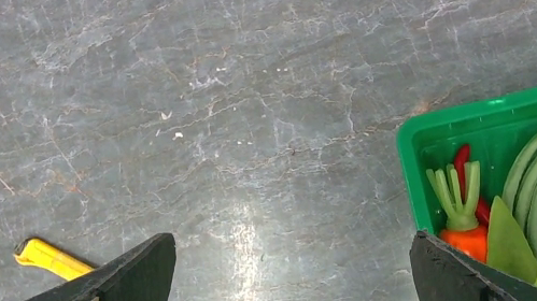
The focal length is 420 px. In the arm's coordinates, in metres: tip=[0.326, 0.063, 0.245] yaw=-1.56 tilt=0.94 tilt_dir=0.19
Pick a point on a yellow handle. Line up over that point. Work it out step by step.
Yellow handle: at (34, 253)
Spot straight below the gripper: (355, 221)
Gap right in the image: about -0.337 m
Gap up in the image: about -0.032 m
Image right, in the arm's axes = (cos(yaw), sin(yaw)) = (cos(-1.56), sin(-1.56)) = (0.011, -1.000)
Image up, in the arm's axes = (-sin(yaw), cos(yaw)) = (1.000, 0.011)
Move = gap right * image right + gap up * image up = -0.337 * (0.011, -1.000) + (-0.032) * (1.000, 0.011) = (-0.036, 0.337) m
Goal = tip + move = (0.326, 0.063) + (-0.036, 0.337) = (0.290, 0.400) m
Length of the move = sqrt((-0.036)^2 + 0.337^2) = 0.339 m
Lined up to begin with (within 0.02 m)? 0.339 >= 0.02, so no
